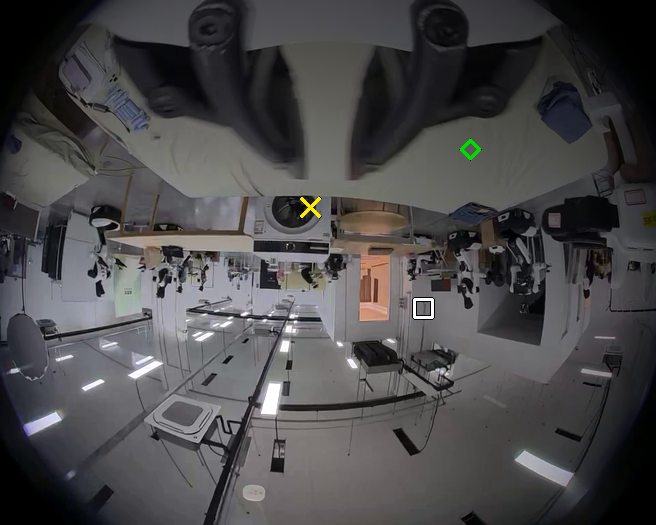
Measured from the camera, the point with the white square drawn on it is 18.3 ft away.
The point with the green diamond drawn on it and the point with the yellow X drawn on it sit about 3.9 ft from each other.
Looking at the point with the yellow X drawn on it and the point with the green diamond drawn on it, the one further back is the point with the yellow X drawn on it.
